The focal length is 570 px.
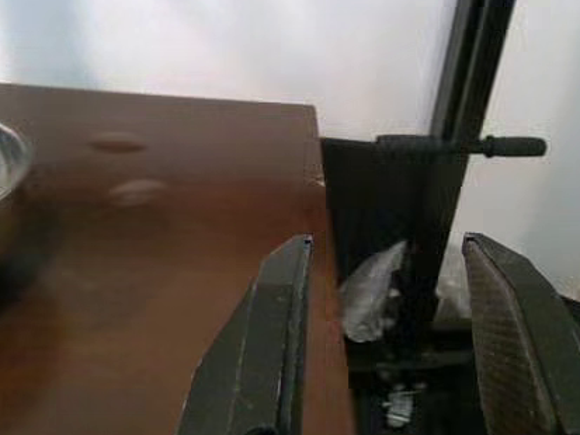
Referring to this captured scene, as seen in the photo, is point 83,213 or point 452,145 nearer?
point 83,213

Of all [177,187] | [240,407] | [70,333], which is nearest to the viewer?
[240,407]

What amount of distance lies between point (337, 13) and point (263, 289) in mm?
797

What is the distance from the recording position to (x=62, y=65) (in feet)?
2.82

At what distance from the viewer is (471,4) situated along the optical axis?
66.4cm

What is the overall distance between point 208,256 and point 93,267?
0.06 metres

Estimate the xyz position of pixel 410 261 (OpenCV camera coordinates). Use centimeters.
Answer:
(18.7, 6.7, 87.6)

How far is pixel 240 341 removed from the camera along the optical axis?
79 mm

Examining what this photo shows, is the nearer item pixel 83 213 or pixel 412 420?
pixel 83 213

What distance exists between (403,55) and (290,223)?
0.56 metres

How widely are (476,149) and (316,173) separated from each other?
39.0cm

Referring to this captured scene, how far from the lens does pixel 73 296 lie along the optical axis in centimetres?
31.0

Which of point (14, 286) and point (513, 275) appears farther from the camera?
point (14, 286)

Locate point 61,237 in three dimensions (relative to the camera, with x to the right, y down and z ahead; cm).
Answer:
(-13.7, 1.1, 35.3)

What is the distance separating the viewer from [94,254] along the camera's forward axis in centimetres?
34.1

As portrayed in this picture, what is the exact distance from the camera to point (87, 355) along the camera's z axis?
10.85 inches

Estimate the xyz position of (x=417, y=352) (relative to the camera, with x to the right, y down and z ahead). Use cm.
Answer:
(21.6, 22.6, 96.2)

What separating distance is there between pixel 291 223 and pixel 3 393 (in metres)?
0.19

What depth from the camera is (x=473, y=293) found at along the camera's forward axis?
0.10 metres

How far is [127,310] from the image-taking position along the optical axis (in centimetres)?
30.3

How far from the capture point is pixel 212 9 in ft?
2.66

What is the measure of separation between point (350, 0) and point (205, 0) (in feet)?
0.68

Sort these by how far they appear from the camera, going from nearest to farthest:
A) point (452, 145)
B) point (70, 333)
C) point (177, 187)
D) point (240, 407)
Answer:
1. point (240, 407)
2. point (70, 333)
3. point (177, 187)
4. point (452, 145)
